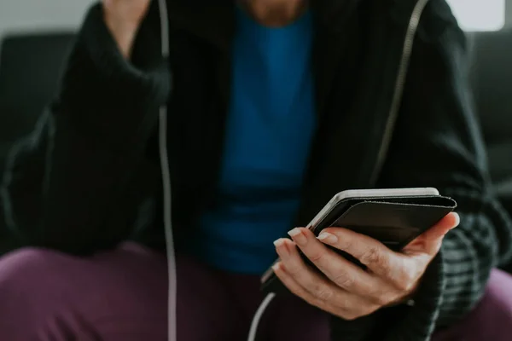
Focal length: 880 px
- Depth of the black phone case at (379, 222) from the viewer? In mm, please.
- Estimated at 620 mm.
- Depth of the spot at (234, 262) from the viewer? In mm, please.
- Estimated at 914 mm.
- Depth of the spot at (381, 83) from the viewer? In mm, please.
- Estimated at 856 mm.
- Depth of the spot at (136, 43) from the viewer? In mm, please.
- Estimated at 881 mm.
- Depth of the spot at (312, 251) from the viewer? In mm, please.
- Estimated at 631 mm.
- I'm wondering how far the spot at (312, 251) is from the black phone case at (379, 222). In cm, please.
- It's about 5.2 cm.
